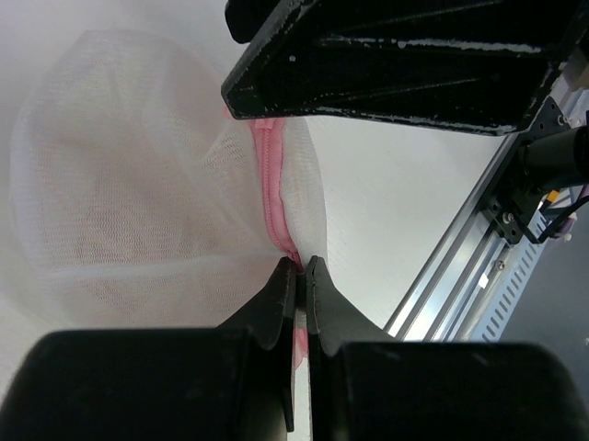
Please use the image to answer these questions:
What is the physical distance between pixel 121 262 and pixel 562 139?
1.423ft

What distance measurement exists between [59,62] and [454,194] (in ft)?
1.157

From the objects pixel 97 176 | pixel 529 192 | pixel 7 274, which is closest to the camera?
pixel 7 274

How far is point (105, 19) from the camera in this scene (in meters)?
0.233

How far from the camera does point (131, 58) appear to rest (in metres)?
0.239

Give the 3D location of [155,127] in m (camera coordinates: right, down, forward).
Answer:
(-0.097, -0.064, 0.242)

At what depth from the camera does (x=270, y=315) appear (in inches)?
3.39

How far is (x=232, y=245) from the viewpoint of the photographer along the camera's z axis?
0.829ft

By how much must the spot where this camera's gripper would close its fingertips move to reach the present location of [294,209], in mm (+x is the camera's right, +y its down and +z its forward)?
(-3, -24, 5)

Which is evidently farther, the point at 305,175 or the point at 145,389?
the point at 305,175

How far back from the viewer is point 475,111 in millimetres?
90

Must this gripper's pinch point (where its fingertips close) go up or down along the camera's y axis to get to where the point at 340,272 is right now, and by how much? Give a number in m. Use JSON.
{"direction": "down", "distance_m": 0.024}

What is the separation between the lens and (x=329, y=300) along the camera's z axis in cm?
9.6

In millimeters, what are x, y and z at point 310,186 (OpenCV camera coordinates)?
(5, -16, 161)

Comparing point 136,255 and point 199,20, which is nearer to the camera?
point 136,255

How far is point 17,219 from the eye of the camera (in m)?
0.207

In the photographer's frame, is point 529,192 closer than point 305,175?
No

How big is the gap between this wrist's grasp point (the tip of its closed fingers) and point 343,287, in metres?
0.164

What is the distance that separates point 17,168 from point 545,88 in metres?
0.254

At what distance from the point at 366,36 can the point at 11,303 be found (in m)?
0.234

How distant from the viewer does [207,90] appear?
0.854 feet

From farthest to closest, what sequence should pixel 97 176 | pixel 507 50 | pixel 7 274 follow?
pixel 97 176 → pixel 7 274 → pixel 507 50

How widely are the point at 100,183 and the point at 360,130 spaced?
21.2 centimetres

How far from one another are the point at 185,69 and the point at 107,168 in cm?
8.9

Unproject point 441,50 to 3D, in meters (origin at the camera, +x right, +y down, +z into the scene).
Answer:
(0.033, -0.040, 0.083)

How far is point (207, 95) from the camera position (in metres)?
0.260

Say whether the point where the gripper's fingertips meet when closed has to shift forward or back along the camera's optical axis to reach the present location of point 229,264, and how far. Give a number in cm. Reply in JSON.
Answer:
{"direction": "forward", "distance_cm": 9.8}
